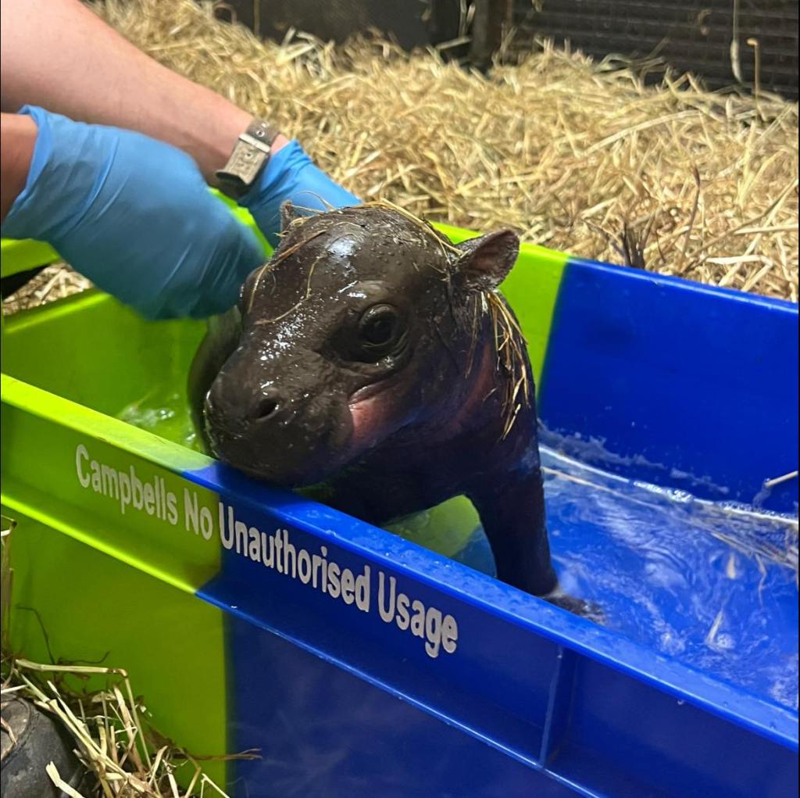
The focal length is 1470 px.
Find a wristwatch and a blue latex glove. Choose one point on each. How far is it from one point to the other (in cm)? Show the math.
Wristwatch: pixel (246, 159), depth ~ 116.5 cm
Blue latex glove: pixel (294, 189), depth ~ 112.7 cm
Gap in the image plane ~ 4.9 cm
Depth gap = 116.5 - 112.7 = 3.8 cm
Straight-line distance = sqrt(gap in the image plane**2 + depth gap**2) = sqrt(4.9**2 + 3.8**2) = 6.2 cm
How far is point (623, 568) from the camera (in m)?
1.19
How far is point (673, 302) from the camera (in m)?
1.21
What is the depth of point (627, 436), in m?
1.29
